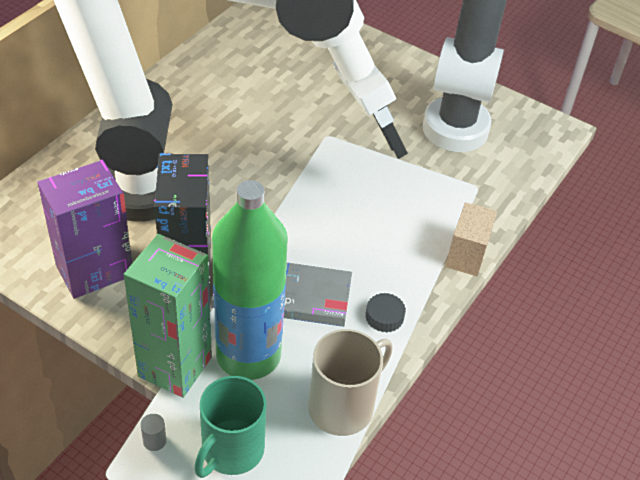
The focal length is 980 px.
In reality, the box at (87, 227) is 0.10 metres wide.
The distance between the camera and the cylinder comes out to 1.17 metres.
